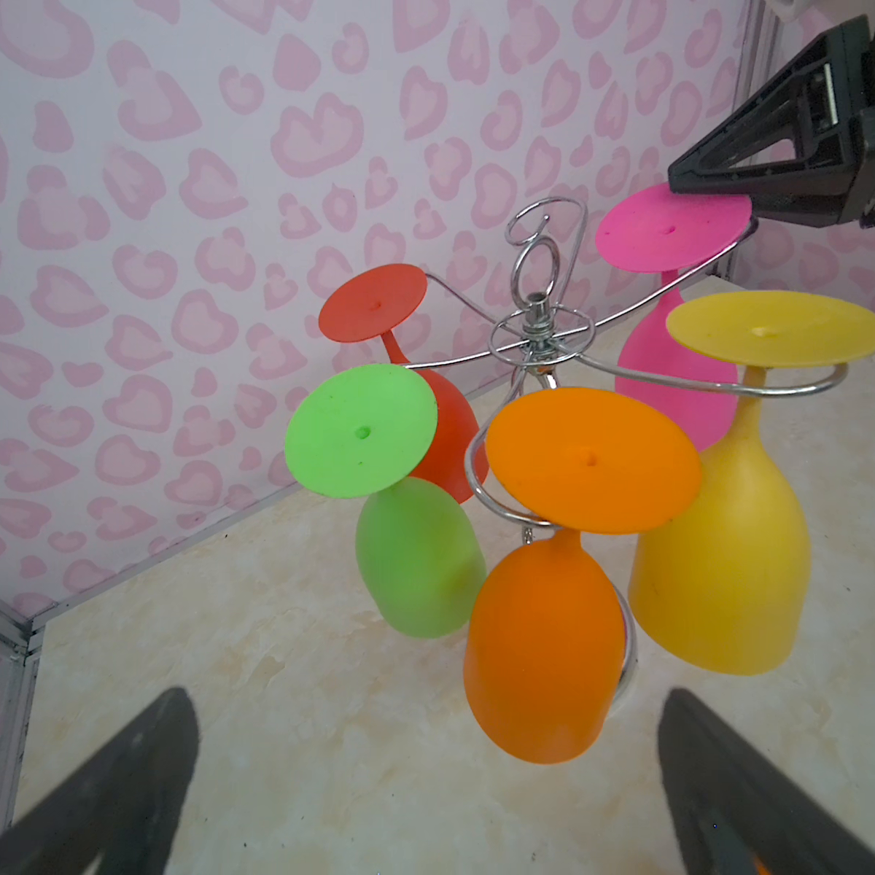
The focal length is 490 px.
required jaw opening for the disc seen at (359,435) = 0.075 metres.
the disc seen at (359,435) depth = 0.239 metres.
